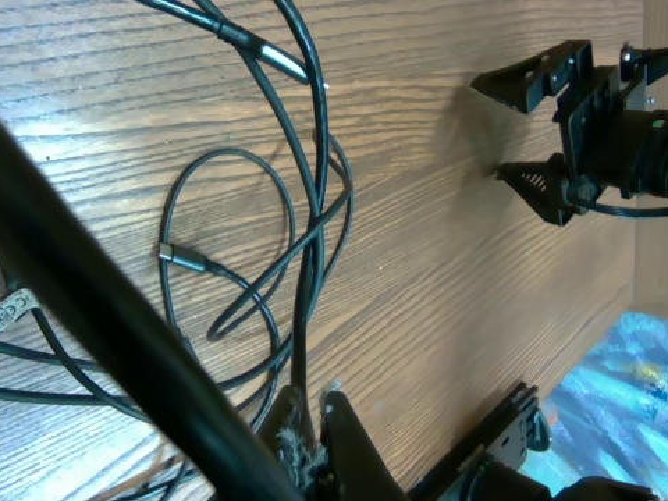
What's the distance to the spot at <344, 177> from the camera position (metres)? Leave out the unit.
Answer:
0.321
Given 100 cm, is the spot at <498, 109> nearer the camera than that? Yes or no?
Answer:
Yes.
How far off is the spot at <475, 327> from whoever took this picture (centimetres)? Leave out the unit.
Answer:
46.9
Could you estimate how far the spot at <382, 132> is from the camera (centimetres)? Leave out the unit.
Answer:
34.4
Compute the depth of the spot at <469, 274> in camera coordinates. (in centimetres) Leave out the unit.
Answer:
44.9
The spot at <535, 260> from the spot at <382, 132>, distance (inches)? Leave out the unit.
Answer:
11.8
